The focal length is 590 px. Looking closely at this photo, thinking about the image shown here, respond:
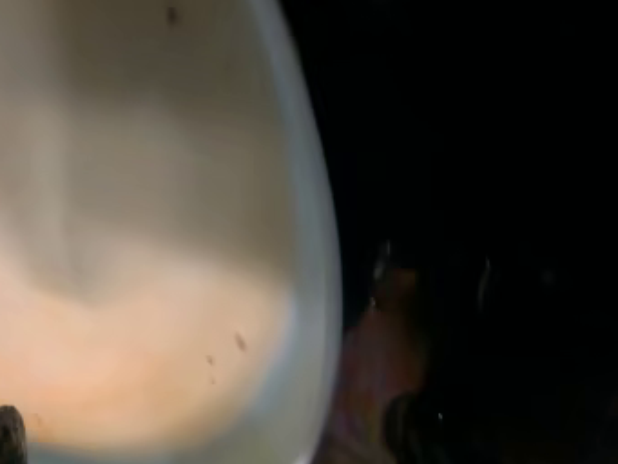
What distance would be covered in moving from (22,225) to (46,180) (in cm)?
1.4

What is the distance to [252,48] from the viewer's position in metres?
0.076

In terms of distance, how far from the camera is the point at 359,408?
100 mm

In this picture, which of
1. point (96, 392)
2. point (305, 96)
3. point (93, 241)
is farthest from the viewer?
point (96, 392)

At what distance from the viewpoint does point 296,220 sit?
0.283 feet

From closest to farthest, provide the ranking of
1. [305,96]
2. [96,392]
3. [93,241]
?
[305,96]
[93,241]
[96,392]

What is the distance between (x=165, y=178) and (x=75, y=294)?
0.038 meters

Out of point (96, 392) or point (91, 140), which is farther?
point (96, 392)

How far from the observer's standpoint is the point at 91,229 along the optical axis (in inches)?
3.98

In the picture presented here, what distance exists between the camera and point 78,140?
0.092 m

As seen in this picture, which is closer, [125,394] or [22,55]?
[22,55]

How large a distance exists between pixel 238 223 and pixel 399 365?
0.106 feet

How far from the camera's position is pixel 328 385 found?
99 mm

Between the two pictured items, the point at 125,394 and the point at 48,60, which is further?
the point at 125,394

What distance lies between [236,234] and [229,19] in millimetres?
32

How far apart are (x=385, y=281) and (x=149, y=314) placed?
0.046m

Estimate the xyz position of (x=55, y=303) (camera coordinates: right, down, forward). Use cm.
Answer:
(-5.2, 1.5, 11.4)

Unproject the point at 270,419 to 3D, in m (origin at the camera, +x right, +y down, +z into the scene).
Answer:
(-0.007, 0.034, 0.107)

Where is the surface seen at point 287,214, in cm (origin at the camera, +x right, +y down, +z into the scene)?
(-0.3, -0.3, 8.6)

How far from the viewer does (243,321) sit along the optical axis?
9.9cm

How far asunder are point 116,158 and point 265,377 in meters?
0.046

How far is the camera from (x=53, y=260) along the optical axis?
0.108 m

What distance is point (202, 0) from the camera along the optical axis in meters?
0.074
